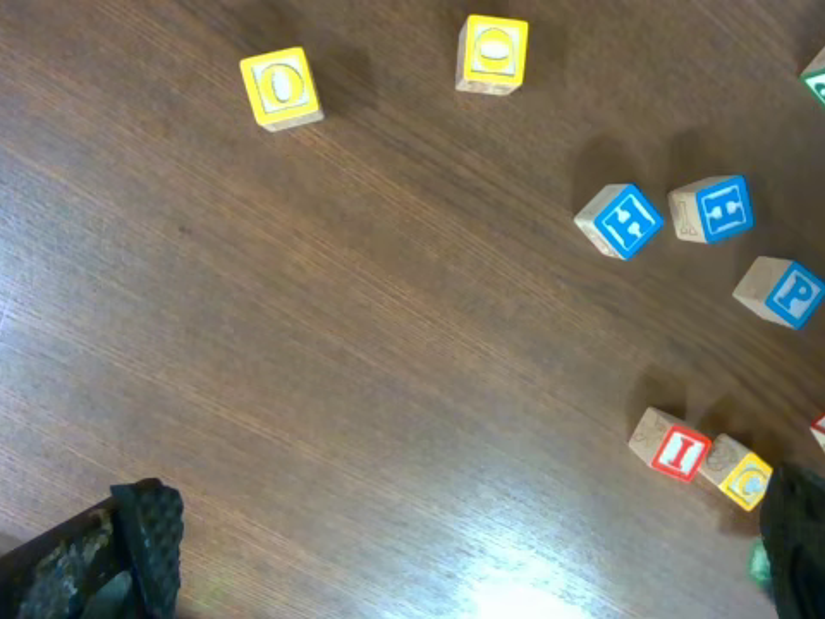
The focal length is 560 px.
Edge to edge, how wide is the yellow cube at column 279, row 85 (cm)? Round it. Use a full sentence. The breadth of the yellow cube at column 279, row 85 is about 3 cm.
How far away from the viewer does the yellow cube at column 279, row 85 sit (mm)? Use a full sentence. The yellow cube at column 279, row 85 has a depth from the camera of 263 mm.
